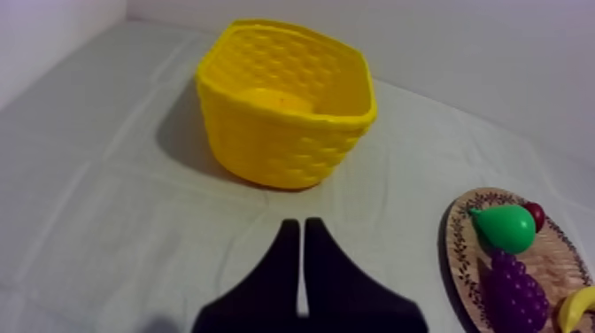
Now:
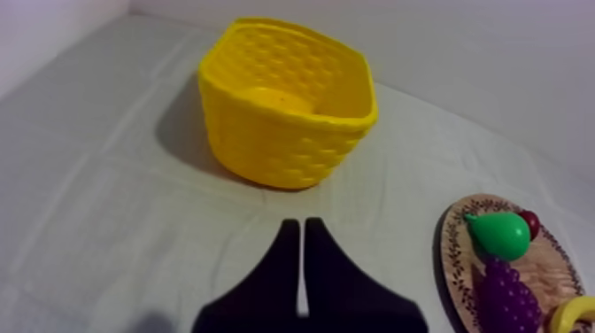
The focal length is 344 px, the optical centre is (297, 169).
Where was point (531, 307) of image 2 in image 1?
[539, 299]
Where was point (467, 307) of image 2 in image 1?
[474, 302]
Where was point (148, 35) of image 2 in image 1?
[146, 41]
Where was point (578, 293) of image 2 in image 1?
[586, 284]
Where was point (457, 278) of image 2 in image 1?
[463, 273]
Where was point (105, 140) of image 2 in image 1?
[106, 147]
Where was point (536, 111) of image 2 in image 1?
[537, 102]
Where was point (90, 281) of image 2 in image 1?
[95, 287]
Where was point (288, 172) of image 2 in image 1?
[289, 172]
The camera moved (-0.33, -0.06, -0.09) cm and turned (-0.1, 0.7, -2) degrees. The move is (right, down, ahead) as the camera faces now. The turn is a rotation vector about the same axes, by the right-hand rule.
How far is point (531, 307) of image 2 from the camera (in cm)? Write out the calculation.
Same point in image 1: (539, 299)
Lens distortion: too large to triangulate
Depth ≈ 28.7 cm
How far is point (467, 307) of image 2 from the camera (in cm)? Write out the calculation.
Same point in image 1: (474, 302)
Lens distortion: too large to triangulate
Depth ≈ 32.6 cm
